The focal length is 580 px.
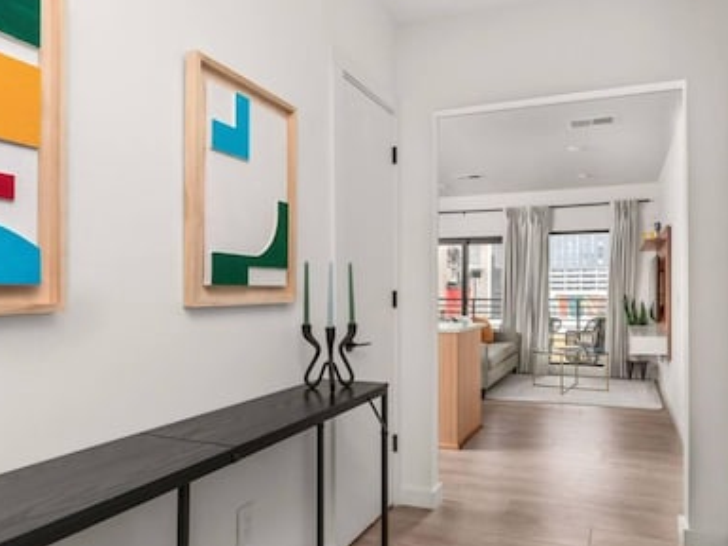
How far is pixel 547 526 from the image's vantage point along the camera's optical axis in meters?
2.75

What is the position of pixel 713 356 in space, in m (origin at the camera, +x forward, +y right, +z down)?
(2.49, 1.56, 0.37)

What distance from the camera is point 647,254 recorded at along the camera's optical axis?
7.41 metres

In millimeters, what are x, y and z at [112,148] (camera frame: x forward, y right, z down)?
(1446, -603, -301)

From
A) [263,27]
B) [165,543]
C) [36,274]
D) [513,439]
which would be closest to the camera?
[36,274]

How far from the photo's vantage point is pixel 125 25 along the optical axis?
1.49 meters

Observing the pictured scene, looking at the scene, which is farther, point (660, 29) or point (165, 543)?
point (660, 29)

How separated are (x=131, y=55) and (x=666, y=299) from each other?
5.71m

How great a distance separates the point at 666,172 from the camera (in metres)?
6.17

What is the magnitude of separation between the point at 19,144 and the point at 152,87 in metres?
0.44

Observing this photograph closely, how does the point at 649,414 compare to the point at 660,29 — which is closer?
the point at 660,29

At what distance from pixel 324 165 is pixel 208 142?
751 millimetres

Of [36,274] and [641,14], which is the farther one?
[641,14]

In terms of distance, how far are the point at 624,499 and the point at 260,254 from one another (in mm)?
2486

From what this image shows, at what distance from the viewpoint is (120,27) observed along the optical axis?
4.83 feet

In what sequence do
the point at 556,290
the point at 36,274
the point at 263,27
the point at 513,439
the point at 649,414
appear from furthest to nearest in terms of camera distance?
1. the point at 556,290
2. the point at 649,414
3. the point at 513,439
4. the point at 263,27
5. the point at 36,274

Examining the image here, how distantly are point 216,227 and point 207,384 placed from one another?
1.52 ft

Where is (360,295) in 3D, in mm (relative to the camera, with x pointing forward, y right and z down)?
(2688, -11, 106)

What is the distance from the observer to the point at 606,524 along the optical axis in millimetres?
2759

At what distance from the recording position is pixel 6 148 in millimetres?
1198

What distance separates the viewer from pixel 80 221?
1.36 meters

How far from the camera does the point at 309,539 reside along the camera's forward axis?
7.29 ft

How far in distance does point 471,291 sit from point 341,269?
6.62 metres
